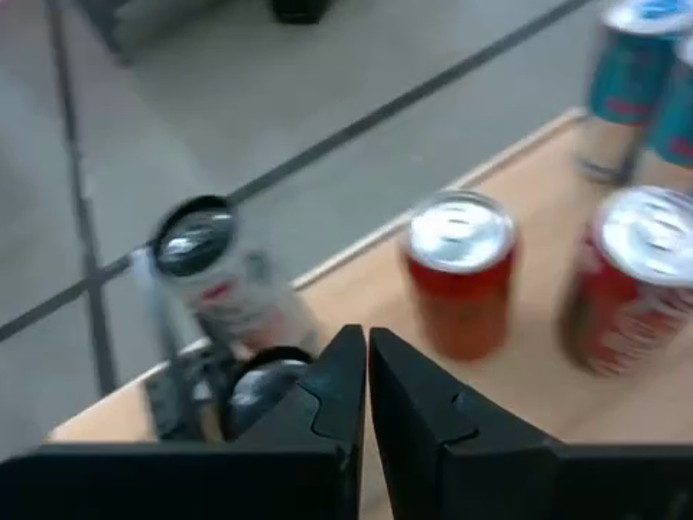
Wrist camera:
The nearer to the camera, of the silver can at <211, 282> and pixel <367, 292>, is the silver can at <211, 282>.
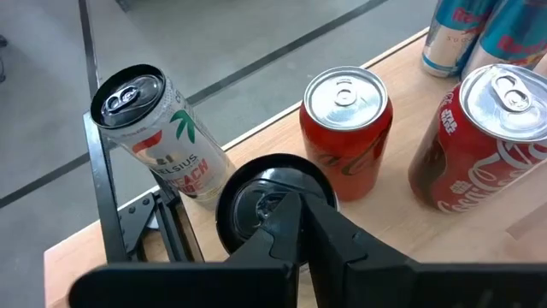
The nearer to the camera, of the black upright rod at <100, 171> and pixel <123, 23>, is the black upright rod at <100, 171>.
